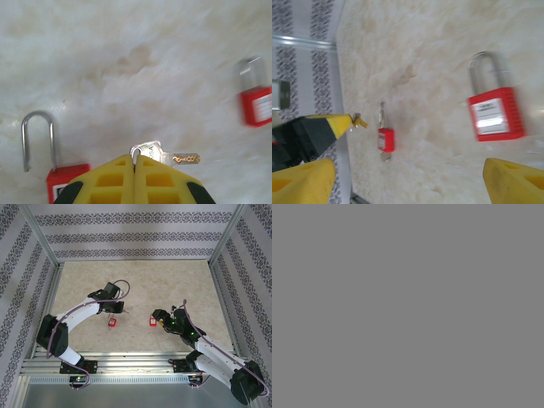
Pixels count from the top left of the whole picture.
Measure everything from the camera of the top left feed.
Q: how far is the padlock seen at x=67, y=177 from pixel x=227, y=132 in real life
Roughly is fine. Tell me briefly.
A: Around 201 millimetres.
Q: Compute the depth of the padlock seen at x=67, y=177 in camera coordinates. Roughly is fine. Tell me briefly.
A: The depth is 152 millimetres.
Q: What is the distance between the camera and pixel x=16, y=46? Roughly is fine. Tell me briefly.
A: That's 151 millimetres.
Q: Tell me how far into the scene pixel x=20, y=159 sits, measured from the camera. Roughly is fine. Tell me briefly.
A: Looks like 158 millimetres.
Q: Distance of pixel x=209, y=84 relative to pixel x=254, y=37? Roughly is fine. Tell me briefly.
A: About 94 millimetres.
